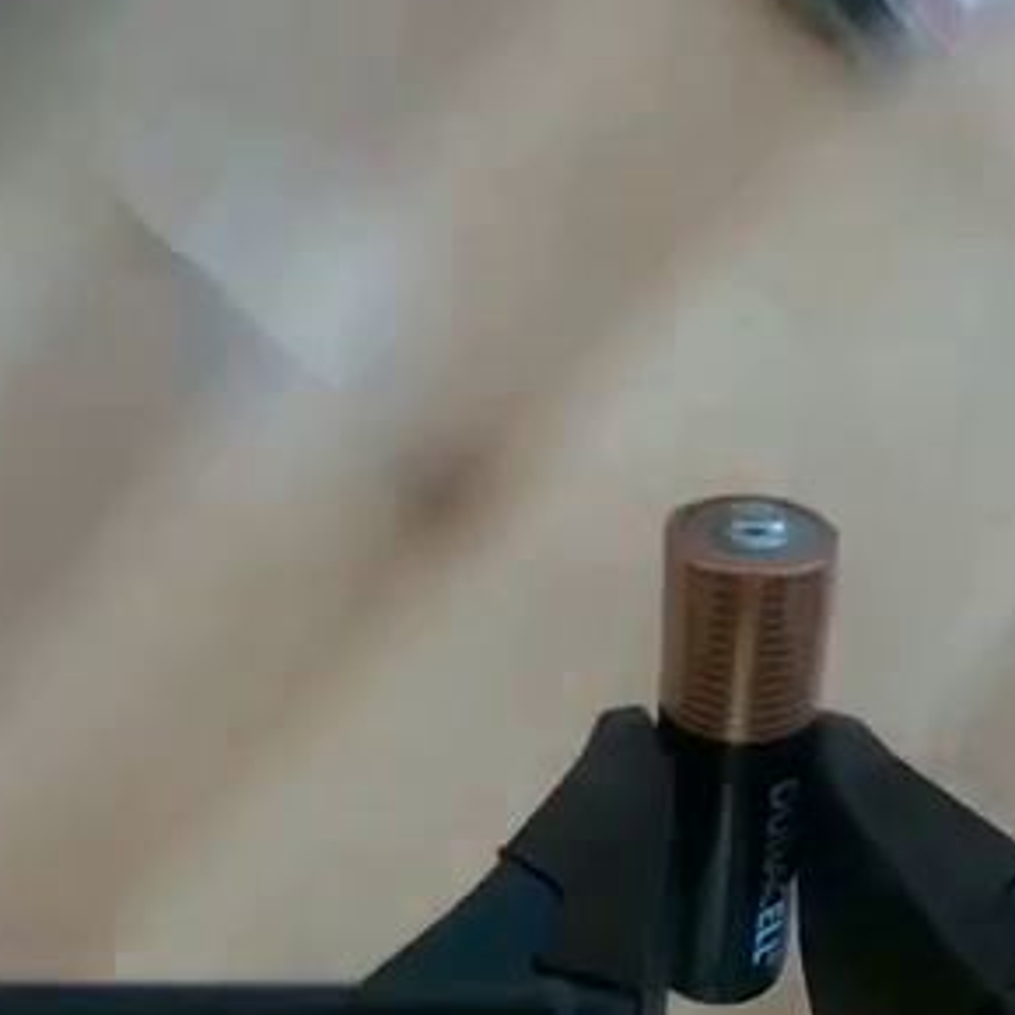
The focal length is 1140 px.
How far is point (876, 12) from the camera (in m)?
0.189
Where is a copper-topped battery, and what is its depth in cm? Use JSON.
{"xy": [747, 540], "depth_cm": 9.2}
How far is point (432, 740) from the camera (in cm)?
19.9
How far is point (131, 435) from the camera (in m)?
0.187
